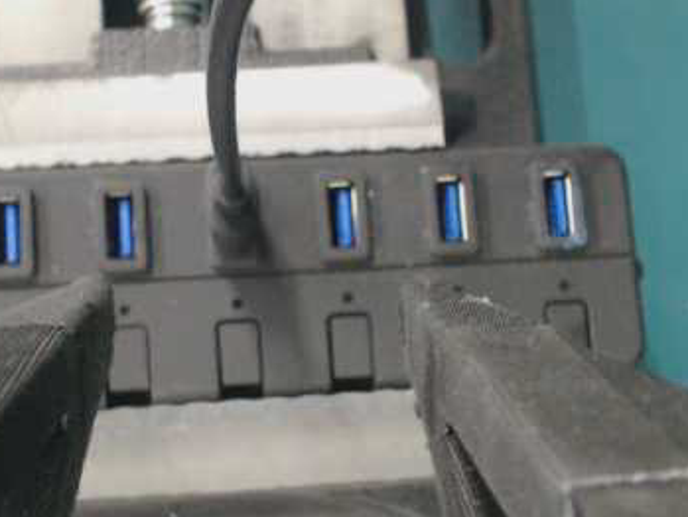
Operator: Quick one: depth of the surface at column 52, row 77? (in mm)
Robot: 244 millimetres
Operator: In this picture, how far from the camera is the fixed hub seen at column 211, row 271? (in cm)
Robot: 24 centimetres
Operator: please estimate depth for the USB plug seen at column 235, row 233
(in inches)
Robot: 9 inches
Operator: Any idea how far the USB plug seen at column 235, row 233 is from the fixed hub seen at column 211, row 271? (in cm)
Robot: 1 centimetre
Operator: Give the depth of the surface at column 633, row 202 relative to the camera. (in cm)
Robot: 31 centimetres
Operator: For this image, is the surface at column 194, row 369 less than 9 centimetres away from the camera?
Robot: no
